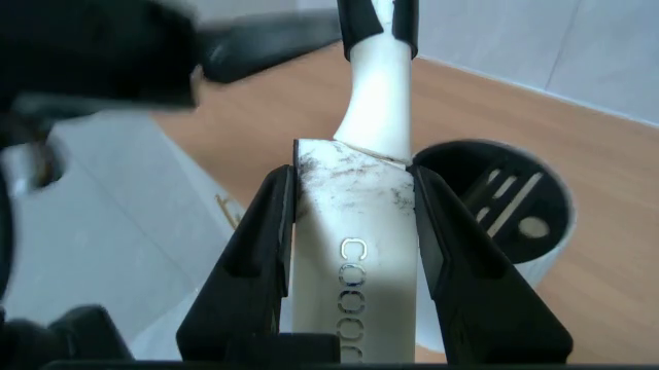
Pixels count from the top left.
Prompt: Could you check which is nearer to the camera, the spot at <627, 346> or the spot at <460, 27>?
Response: Closer: the spot at <627, 346>

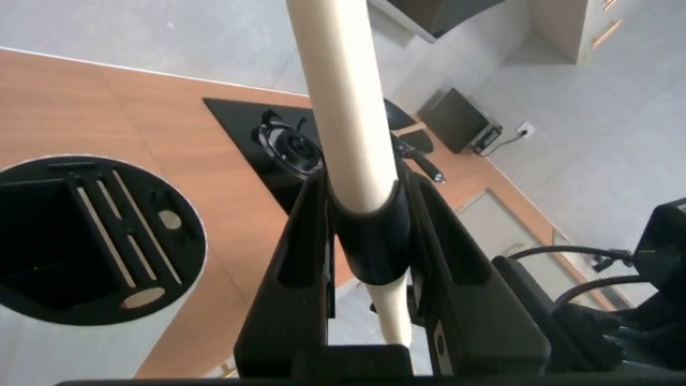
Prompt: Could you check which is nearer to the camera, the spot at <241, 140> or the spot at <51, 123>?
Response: Closer: the spot at <51, 123>

